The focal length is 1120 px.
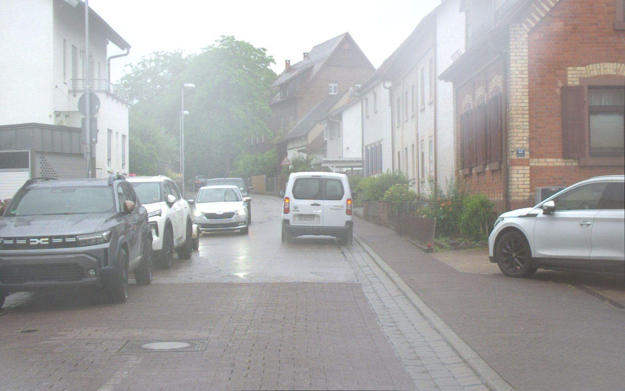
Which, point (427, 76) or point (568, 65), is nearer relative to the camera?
point (568, 65)

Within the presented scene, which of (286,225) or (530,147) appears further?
(286,225)

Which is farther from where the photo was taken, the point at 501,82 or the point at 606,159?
the point at 501,82

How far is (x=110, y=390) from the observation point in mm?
8444

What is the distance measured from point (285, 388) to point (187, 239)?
12883mm

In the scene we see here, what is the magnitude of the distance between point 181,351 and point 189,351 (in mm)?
97

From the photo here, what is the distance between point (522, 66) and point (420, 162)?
22.0 m

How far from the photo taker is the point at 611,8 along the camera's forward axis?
23.8 metres

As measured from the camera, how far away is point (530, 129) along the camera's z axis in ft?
77.8

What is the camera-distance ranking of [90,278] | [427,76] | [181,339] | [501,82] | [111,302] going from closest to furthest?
[181,339]
[90,278]
[111,302]
[501,82]
[427,76]

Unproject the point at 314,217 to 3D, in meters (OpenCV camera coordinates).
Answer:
(0.11, 0.63, 26.92)

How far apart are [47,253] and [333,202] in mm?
14009

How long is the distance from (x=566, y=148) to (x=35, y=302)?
13783 millimetres

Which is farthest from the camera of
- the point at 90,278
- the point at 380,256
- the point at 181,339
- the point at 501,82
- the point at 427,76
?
the point at 427,76

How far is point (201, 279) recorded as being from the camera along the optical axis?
1810 centimetres

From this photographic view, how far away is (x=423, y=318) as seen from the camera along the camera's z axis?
12577 millimetres

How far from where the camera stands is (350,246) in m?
27.7

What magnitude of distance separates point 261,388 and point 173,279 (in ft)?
32.5

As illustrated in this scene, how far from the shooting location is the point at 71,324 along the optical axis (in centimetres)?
1286

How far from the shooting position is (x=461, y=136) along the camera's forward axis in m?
36.5

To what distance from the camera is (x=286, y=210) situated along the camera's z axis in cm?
2692

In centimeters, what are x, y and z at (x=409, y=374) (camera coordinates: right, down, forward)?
(82, 149, 913)

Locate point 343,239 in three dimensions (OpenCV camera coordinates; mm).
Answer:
(828, 1181, 27695)
